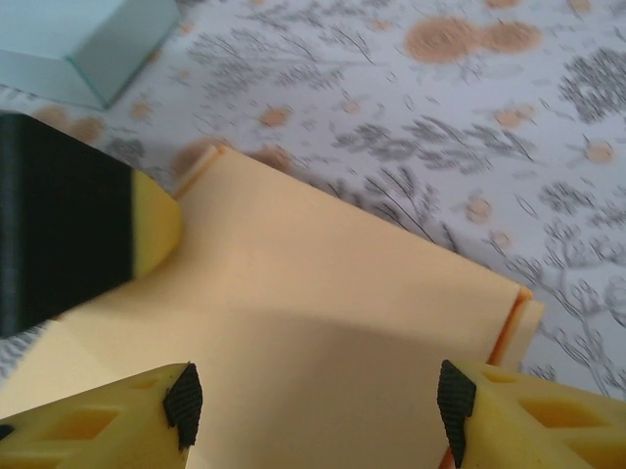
1. What left/right and up/down correction puts the teal box at (88, 44) dead ahead of the jaws? Roughly is fine. Tell me briefly.
6 inches left and 3 inches up in the gripper frame.
2. How far past the fingertips, in the pointing direction, is the teal box at (88, 44)? Roughly is fine. Tell me briefly.
Close to 8 inches.
